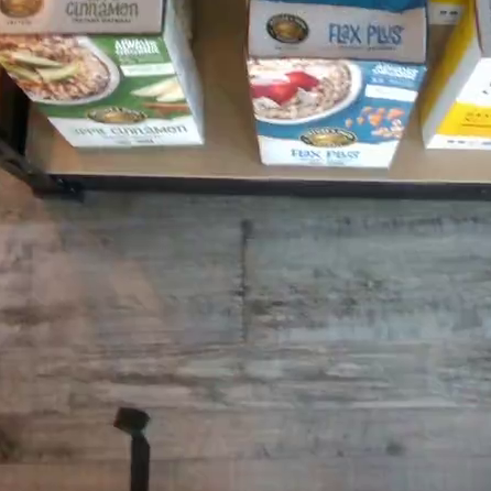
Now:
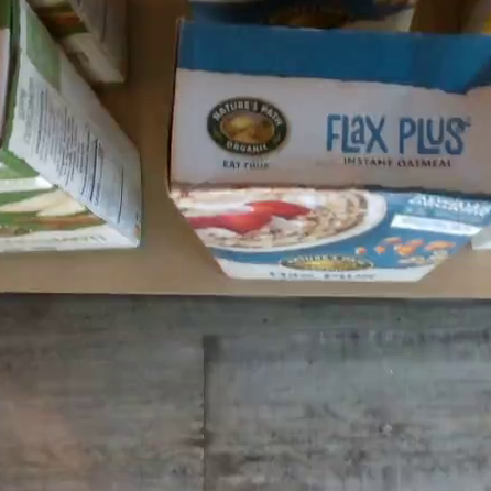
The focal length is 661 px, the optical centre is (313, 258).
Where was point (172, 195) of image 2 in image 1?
[248, 62]
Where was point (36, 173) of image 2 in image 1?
[170, 60]
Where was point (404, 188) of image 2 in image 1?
[370, 59]
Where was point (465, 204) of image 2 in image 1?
[401, 68]
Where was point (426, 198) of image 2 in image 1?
[382, 67]
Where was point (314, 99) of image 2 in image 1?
[322, 15]
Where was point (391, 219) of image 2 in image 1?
[365, 89]
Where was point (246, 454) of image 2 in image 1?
[272, 300]
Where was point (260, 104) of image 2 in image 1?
[294, 17]
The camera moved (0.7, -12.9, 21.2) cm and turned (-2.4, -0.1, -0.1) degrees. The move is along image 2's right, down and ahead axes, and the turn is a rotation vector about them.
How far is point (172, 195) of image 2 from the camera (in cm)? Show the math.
Match in image 1: (248, 62)
Lens distortion: small
Corrected for the turn = (248, 62) rotated by (2.4, 0.1, 0.1) degrees = (249, 31)
Disparity in y = 31 - 195 = -164 px
Pixels from centre = 31 - 258 = -227 px
Depth = (focal length × move down - pixels from centre × move ahead) / disparity = (661 × (-12.9) - (-227) × 21.2) / (-164) = (-8526.9 - (-4812.4)) / (-164) = -3714.5 / (-164) = 22.6 cm
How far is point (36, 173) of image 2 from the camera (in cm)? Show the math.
Match in image 1: (170, 60)
Lens distortion: small
Corrected for the turn = (170, 60) rotated by (2.4, 0.1, 0.1) degrees = (170, 29)
Disparity in y = 29 - 173 = -144 px
Pixels from centre = 29 - 258 = -229 px
Depth = (focal length × move down - pixels from centre × move ahead) / disparity = (661 × (-12.9) - (-229) × 21.2) / (-144) = (-8526.9 - (-4854.8)) / (-144) = -3672.1 / (-144) = 25.5 cm
